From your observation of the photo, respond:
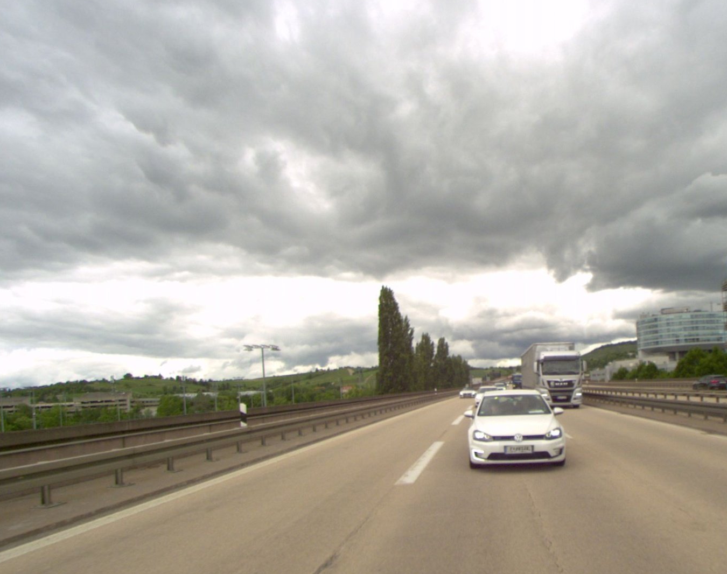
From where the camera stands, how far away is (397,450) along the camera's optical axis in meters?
12.6

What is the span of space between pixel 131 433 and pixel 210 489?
2550mm

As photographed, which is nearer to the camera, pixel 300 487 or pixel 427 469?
pixel 300 487

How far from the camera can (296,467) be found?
35.8ft

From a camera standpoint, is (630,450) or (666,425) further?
(666,425)

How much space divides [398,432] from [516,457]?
321 inches

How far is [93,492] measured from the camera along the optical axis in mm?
9111

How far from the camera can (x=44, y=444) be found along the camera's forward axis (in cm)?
883

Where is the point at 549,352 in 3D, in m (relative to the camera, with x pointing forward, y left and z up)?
(27.59, -11.10, -3.78)

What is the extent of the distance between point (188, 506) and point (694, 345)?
263ft

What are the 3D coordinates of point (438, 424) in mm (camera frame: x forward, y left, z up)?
(19964, -3183, -5741)

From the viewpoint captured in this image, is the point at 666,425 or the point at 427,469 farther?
the point at 666,425

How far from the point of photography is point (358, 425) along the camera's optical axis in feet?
67.3

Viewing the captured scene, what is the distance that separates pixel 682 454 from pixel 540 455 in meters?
3.01

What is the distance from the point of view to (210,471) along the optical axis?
422 inches

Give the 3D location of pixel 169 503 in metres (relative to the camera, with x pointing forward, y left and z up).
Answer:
(8.08, 2.93, -3.42)

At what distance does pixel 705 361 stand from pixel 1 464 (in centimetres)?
7202

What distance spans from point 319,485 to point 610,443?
7386mm

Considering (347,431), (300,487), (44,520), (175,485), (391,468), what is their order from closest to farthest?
(44,520), (300,487), (175,485), (391,468), (347,431)

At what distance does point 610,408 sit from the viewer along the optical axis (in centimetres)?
2265

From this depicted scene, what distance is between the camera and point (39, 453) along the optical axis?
8.90m

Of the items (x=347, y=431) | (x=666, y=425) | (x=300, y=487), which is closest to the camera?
(x=300, y=487)

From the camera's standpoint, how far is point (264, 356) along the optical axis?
56.8 meters
